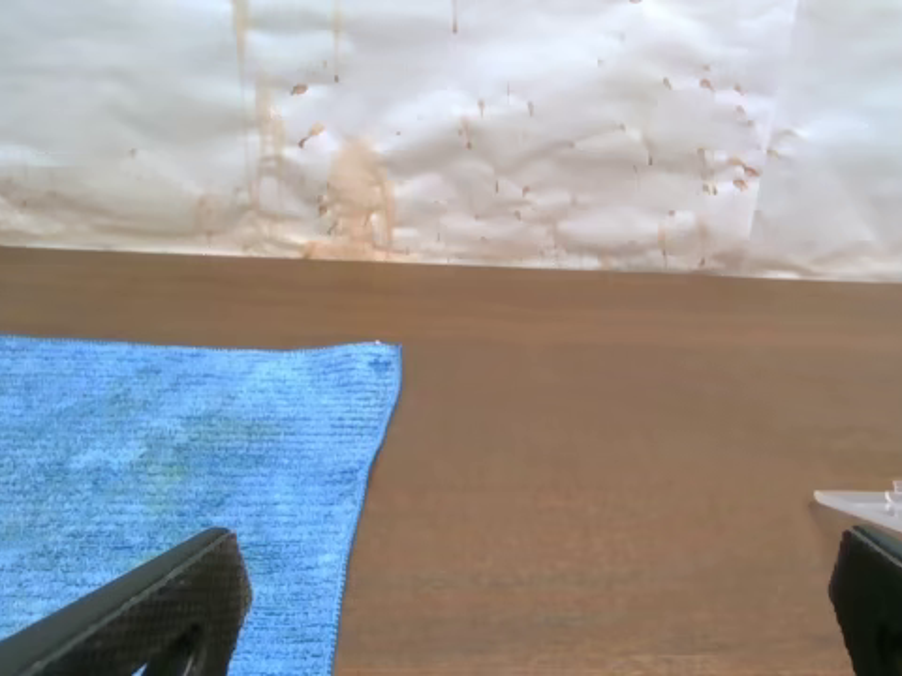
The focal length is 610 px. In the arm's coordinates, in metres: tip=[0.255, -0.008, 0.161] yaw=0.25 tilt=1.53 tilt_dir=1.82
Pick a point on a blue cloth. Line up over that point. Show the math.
Blue cloth: at (117, 444)
Going straight down, the gripper lands: below the image
Offset right in the image: about -0.240 m
Offset up in the image: about 0.195 m
Image right, in the arm's axes = (cos(yaw), sin(yaw)) = (cos(0.25), sin(0.25)) = (0.969, 0.247)
Image up, in the arm's axes = (-sin(yaw), cos(yaw)) = (-0.247, 0.969)
Move = offset right * image right + offset up * image up = -0.240 * (0.969, 0.247) + 0.195 * (-0.247, 0.969) = (-0.281, 0.130) m
Target = tip + move = (0.255, -0.008) + (-0.281, 0.130) = (-0.026, 0.122) m
Distance to move = sqrt((-0.281)^2 + 0.130^2) = 0.310 m
Lined up already (within 0.02 m)? 0.310 >= 0.02, so no
